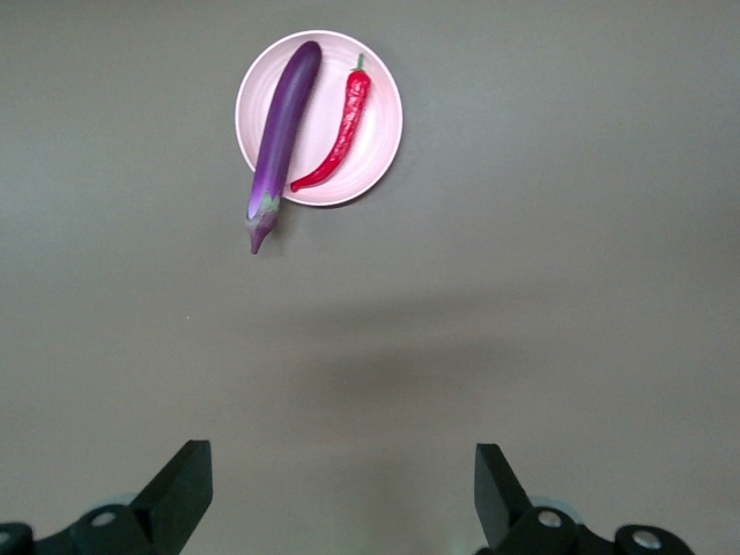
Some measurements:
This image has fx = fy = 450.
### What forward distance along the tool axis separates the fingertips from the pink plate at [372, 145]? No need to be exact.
about 40 centimeters

